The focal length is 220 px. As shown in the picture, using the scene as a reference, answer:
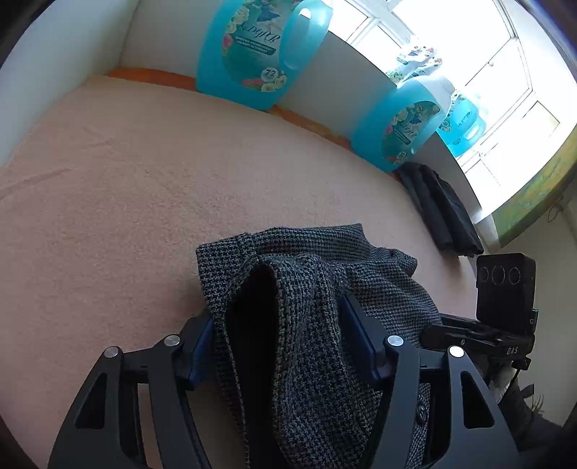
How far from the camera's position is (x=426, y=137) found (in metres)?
0.408

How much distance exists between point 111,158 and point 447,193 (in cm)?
70.0

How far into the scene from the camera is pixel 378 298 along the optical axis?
14.5cm

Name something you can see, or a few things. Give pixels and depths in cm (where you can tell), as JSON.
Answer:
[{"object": "pants", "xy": [317, 289]}, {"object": "peach blanket", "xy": [126, 180], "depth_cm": 12.9}, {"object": "blue detergent jugs", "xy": [252, 51], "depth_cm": 22.2}]

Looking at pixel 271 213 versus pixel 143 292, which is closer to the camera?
pixel 143 292

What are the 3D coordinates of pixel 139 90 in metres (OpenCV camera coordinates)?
(-0.187, -0.193, 0.193)

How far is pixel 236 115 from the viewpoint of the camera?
26.0 cm

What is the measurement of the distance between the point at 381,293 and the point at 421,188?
1.472ft

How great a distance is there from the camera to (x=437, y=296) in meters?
0.288

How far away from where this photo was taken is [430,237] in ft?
1.380

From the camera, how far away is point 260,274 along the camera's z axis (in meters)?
0.095

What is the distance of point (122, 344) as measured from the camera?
3.15 inches

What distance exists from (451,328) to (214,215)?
0.208 meters

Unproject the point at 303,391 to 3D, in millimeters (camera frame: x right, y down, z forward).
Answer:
(9, 68, 83)

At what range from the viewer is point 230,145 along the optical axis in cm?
21.4

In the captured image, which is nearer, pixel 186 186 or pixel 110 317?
pixel 110 317

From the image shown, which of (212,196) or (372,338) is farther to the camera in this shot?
(212,196)

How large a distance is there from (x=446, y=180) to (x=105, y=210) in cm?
87.1
